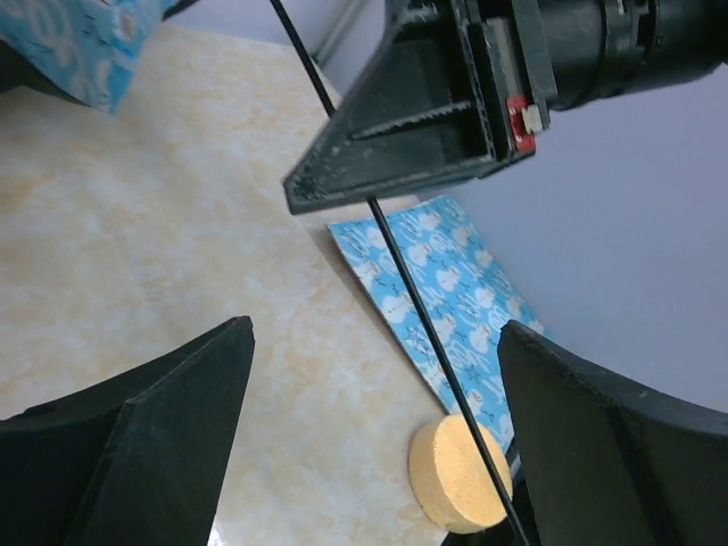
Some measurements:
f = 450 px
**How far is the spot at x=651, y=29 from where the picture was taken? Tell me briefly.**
From the viewpoint of this photo, the spot at x=651, y=29 is 17.5 centimetres away.

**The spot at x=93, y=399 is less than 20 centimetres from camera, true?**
Yes.

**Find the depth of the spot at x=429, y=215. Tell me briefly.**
Looking through the camera, the spot at x=429, y=215 is about 71.2 centimetres away.

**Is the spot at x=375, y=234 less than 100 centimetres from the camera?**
Yes.

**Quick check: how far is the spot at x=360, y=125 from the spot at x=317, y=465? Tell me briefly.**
Straight-line distance, the spot at x=360, y=125 to the spot at x=317, y=465: 31.0 centimetres.

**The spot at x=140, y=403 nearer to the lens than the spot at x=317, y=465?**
Yes.

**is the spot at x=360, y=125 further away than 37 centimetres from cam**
No.

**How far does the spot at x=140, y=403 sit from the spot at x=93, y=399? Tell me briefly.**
The 3D distance between the spot at x=93, y=399 and the spot at x=140, y=403 comes to 0.9 centimetres.

